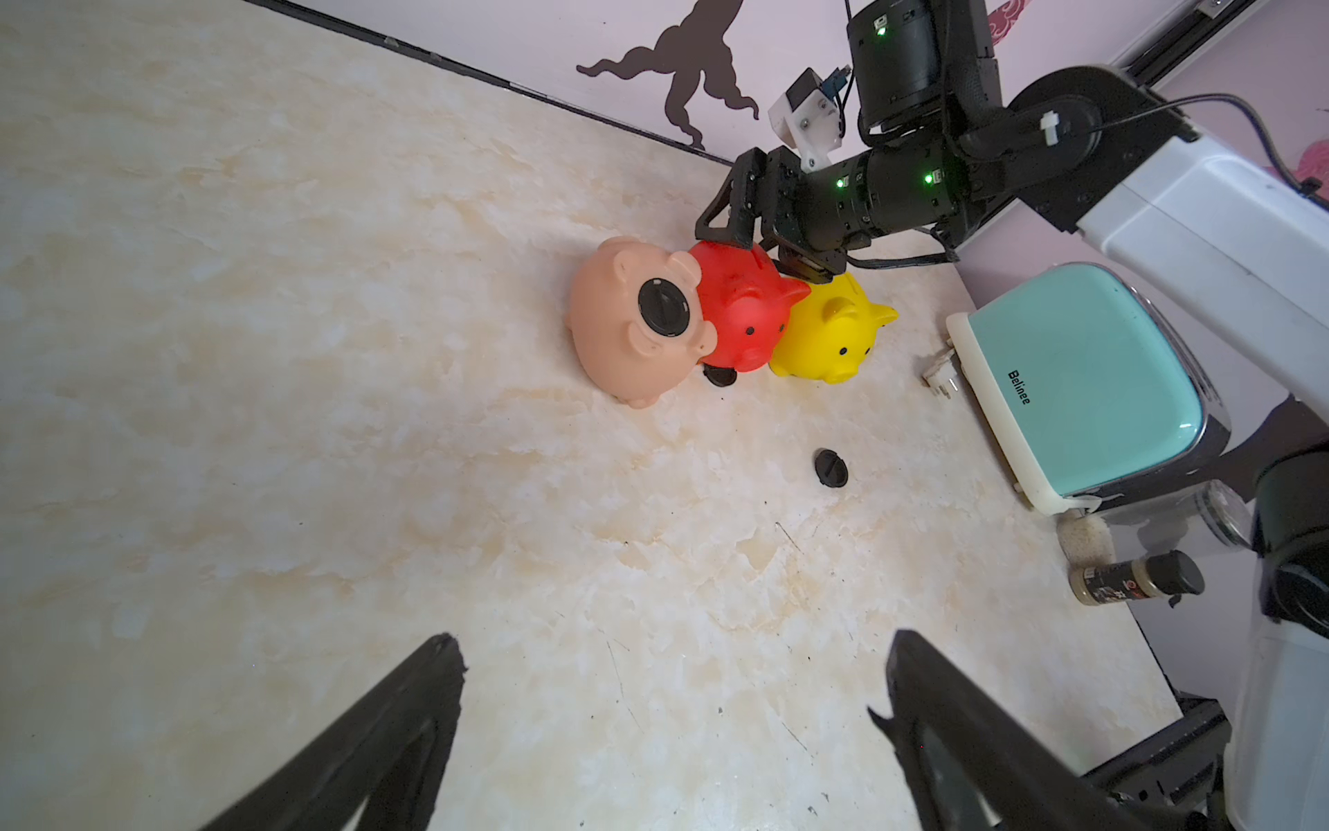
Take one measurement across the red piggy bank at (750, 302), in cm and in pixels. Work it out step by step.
Real size ~ 9.0 cm
Edges: (701, 309), (807, 296)
Apparent size = sqrt((807 - 701)**2 + (309 - 296)**2) = 107 px
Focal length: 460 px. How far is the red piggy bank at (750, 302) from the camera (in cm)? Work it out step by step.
Distance from the camera = focal length * real size / apparent size = 460 * 9.0 / 107 = 38.7 cm
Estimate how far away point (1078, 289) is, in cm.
55.8
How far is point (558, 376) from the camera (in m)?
0.386
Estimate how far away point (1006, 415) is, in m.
0.596
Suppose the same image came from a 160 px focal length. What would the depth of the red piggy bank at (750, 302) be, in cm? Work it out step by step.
Distance from the camera = focal length * real size / apparent size = 160 * 9.0 / 107 = 13.5 cm
